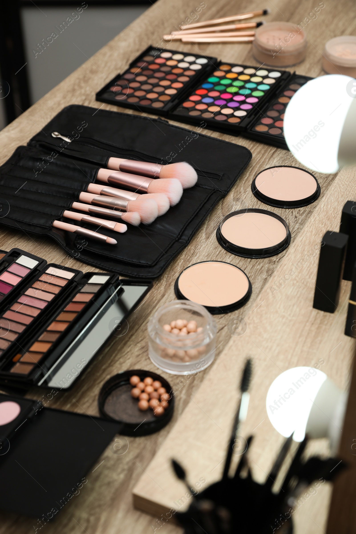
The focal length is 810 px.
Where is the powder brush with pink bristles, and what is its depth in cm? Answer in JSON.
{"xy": [156, 170], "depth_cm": 75.0}
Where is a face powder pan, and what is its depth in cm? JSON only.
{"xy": [214, 286], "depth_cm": 67.2}
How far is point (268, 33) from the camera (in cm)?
93.6
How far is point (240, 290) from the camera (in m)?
0.666
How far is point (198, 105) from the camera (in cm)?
85.4
